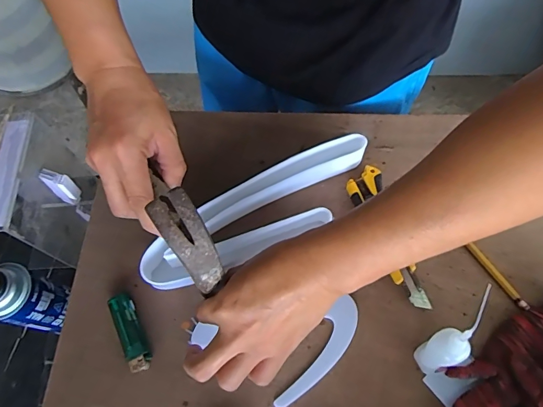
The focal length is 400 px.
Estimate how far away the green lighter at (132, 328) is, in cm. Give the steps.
Edges: (118, 294), (144, 370)
Physical size: about 8.4 cm
Size in pixels = sqrt((144 - 118)^2 + (370 - 294)^2) = 80 px
Depth = focal length * physical size / size in pixels = 400 * 8.4 / 80 = 42.0 cm
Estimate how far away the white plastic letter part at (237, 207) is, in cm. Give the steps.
Edges: (147, 283), (358, 133)
Physical size: about 28.6 cm
Size in pixels = sqrt((358 - 147)^2 + (283 - 133)^2) = 259 px
Depth = focal length * physical size / size in pixels = 400 * 28.6 / 259 = 44.2 cm
